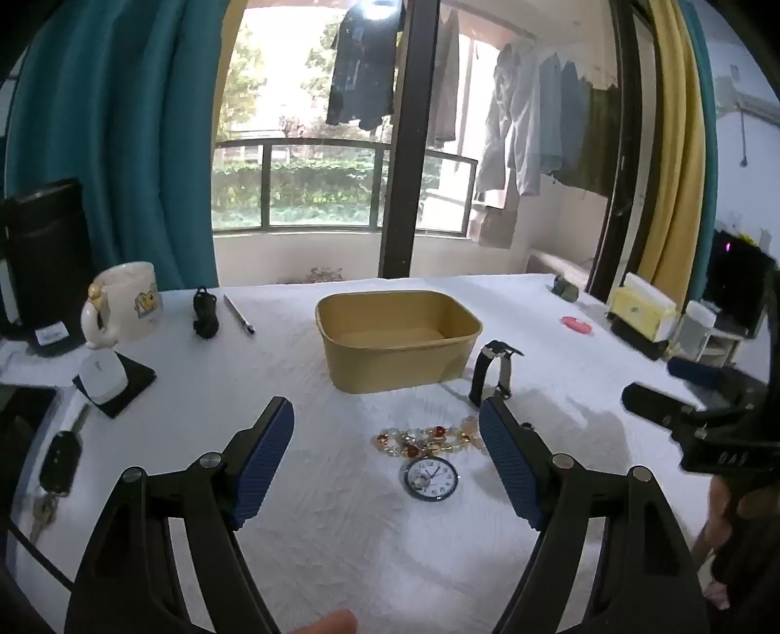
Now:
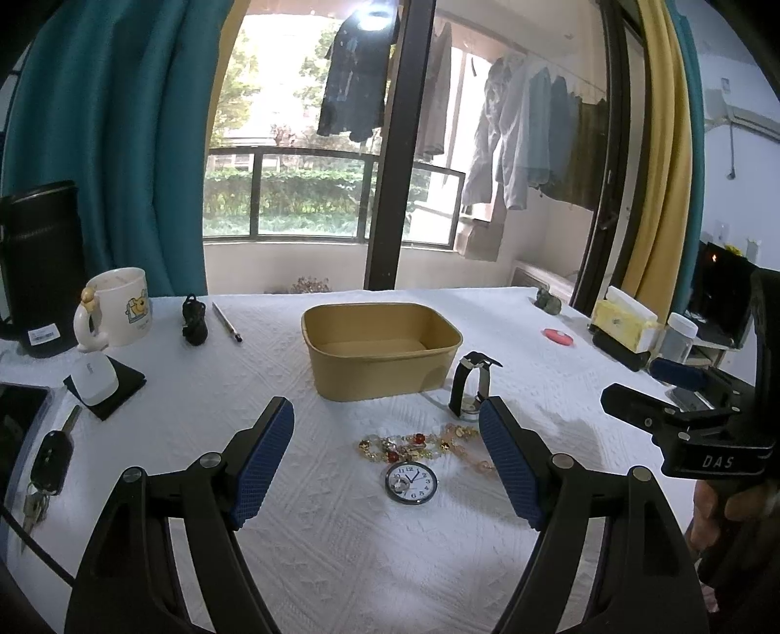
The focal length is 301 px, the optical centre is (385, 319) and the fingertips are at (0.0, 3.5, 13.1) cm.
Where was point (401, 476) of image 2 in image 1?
[421, 472]
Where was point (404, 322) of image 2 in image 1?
[421, 310]
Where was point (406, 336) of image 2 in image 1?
[423, 325]
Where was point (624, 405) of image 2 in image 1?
[643, 403]
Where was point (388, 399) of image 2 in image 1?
[406, 390]
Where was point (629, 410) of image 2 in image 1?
[647, 408]
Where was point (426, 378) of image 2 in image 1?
[445, 368]
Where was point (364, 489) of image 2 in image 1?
[382, 486]
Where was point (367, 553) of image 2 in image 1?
[386, 553]
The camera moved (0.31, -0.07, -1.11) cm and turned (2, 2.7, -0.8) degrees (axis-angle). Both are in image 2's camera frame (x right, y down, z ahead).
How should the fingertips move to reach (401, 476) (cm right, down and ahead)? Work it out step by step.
In image 1: (421, 472)
Lens distortion: too large to triangulate
Depth by eye ~ 20.6 cm
Right of the camera ~ 1.2 cm
Down from the camera ~ 12.0 cm
Offset = (right, down, depth) - fingertips = (1.2, 12.0, 20.6) - (0.0, 3.5, 13.1) = (1.2, 8.5, 7.5) cm
Would closing now pinch that exact spot? no
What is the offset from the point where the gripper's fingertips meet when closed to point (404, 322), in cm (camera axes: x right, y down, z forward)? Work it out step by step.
In image 1: (421, 310)
Lens distortion: small
With the camera's turn undone = (421, 310) rotated by (-2, -2.7, 0.8) degrees = (407, 321)
Parallax in x = 407 - 404 = 3 px, too small to triangulate
Depth by eye ~ 38.4 cm
Right of the camera = (x - centre x) * depth / focal length = (404 - 385) * 38.4 / 301 = 2.4 cm
Down from the camera = (y - centre y) * depth / focal length = (322 - 319) * 38.4 / 301 = 0.4 cm
Offset = (right, down, depth) - fingertips = (2.4, 0.4, 38.4) - (0.0, 3.5, 13.1) = (2.4, -3.1, 25.3) cm
Would closing now pinch that exact spot? no
